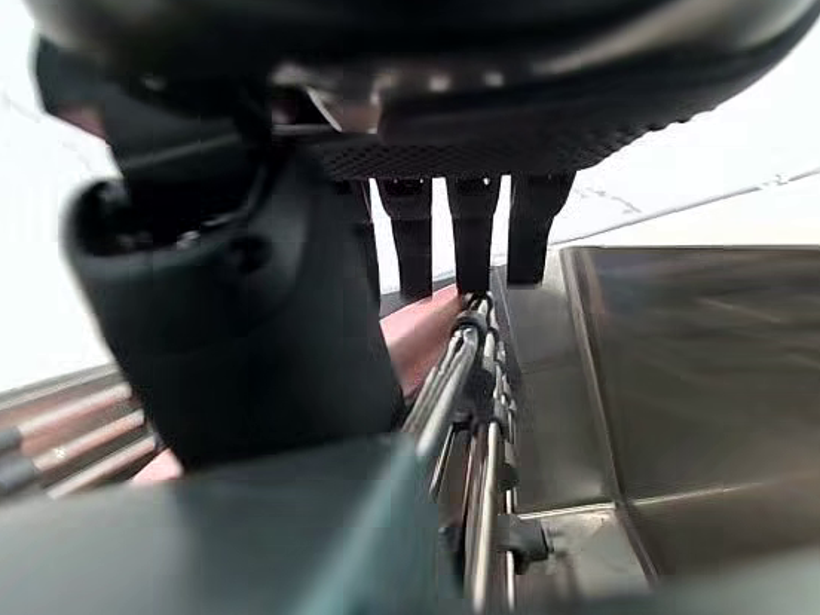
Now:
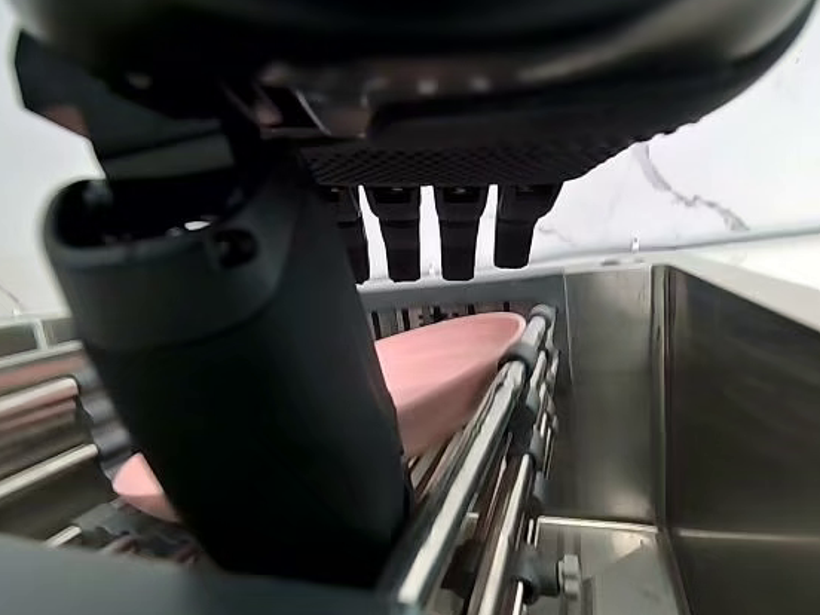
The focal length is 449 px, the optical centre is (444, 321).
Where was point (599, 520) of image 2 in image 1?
[562, 508]
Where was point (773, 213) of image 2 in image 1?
[664, 196]
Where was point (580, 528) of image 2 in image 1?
[547, 517]
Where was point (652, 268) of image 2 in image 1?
[560, 252]
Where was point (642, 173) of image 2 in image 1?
hidden
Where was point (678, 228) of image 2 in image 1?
[585, 221]
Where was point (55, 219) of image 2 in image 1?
on the gripper
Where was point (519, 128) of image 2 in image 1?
on the gripper
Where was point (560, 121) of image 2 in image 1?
on the gripper
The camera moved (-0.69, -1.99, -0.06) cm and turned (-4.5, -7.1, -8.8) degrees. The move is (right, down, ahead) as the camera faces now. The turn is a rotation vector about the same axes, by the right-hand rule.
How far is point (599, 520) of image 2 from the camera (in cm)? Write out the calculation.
In image 1: (562, 508)
Lens distortion: small
With the camera's turn undone = (562, 508) rotated by (4.5, 7.1, 8.8) degrees = (591, 494)
Parallax in y = 494 − 520 = -26 px
Pixels from centre = 494 − 321 = 173 px
Depth = (focal length × move down − pixels from centre × move ahead) ÷ parallax = (449 × (-1.99) − 173 × (-0.06)) ÷ (-26) = (-893.51 − (-10.38)) ÷ (-26) = -883.13 ÷ (-26) = 34.0 cm
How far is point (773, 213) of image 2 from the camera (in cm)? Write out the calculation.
In image 1: (664, 196)
Lens distortion: small
With the camera's turn undone = (664, 196) rotated by (4.5, 7.1, 8.8) degrees = (766, 190)
Parallax in y = 190 − 213 = -23 px
Pixels from centre = 190 − 321 = -131 px
Depth = (focal length × move down − pixels from centre × move ahead) ÷ parallax = (449 × (-1.99) − (-131) × (-0.06)) ÷ (-23) = (-893.51 − 7.86) ÷ (-23) = -901.37 ÷ (-23) = 39.2 cm
